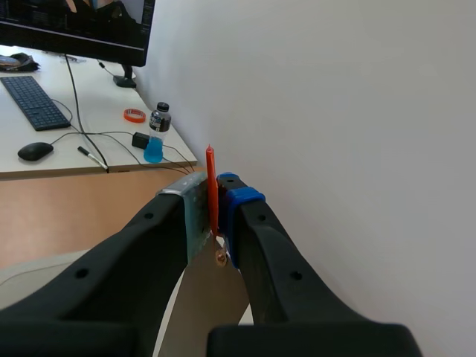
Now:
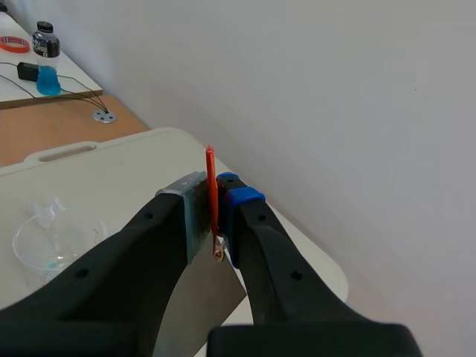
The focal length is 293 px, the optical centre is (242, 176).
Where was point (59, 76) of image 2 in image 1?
[164, 146]
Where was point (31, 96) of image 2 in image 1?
[138, 162]
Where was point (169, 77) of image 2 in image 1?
[263, 161]
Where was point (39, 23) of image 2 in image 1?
[159, 104]
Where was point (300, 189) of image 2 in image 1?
[399, 312]
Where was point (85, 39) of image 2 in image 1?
[192, 115]
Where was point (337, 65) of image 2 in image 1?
[465, 182]
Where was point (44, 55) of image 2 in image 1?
[157, 129]
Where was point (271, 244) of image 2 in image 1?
on the gripper
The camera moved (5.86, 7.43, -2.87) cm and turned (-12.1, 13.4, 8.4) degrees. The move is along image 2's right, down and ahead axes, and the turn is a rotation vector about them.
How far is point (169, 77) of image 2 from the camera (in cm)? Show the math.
Same point in image 1: (263, 161)
Lens distortion: small
Corrected for the turn = (263, 161) rotated by (12.1, -13.4, -8.4) degrees = (186, 99)
Shift in y = 99 - 77 = 22 px
Pixels from centre = 99 - 176 = -77 px
Depth = (focal length * move down - pixels from centre * move ahead) / shift = (293 * 7.43 - (-77) * (-2.87)) / 22 = (2176.99 - 220.99) / 22 = 1956 / 22 = 88.9 cm
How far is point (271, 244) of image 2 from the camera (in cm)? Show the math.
Same point in image 1: it moves with the camera, so can't triangulate
Depth by eye ≈ 7.6 cm
